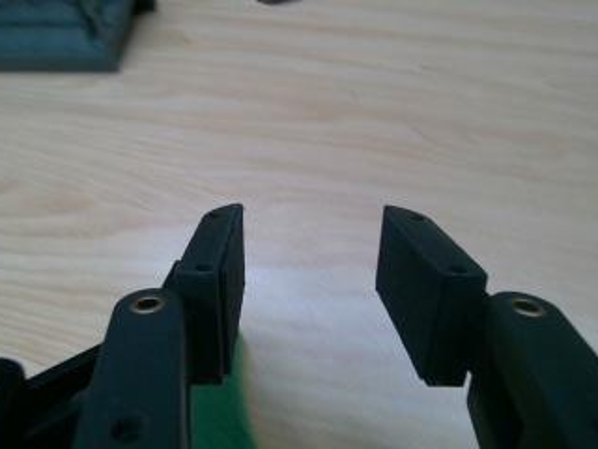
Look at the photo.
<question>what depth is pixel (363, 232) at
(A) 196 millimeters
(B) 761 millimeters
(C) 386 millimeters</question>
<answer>(A)</answer>
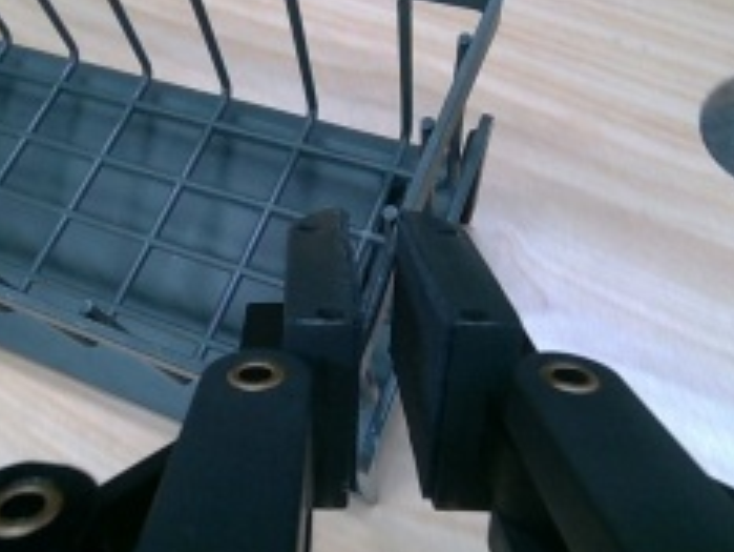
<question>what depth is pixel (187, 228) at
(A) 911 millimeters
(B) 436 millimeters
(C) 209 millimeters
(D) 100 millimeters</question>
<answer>(C)</answer>
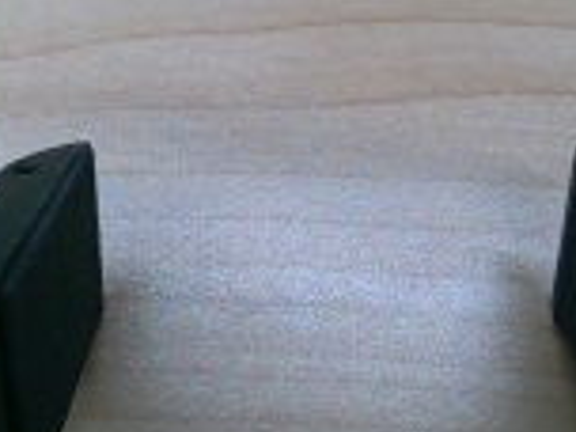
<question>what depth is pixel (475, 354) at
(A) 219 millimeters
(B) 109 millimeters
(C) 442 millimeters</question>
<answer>(B)</answer>
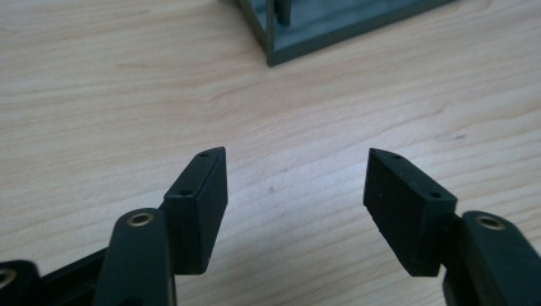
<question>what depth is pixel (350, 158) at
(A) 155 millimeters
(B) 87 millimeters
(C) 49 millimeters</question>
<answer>(A)</answer>
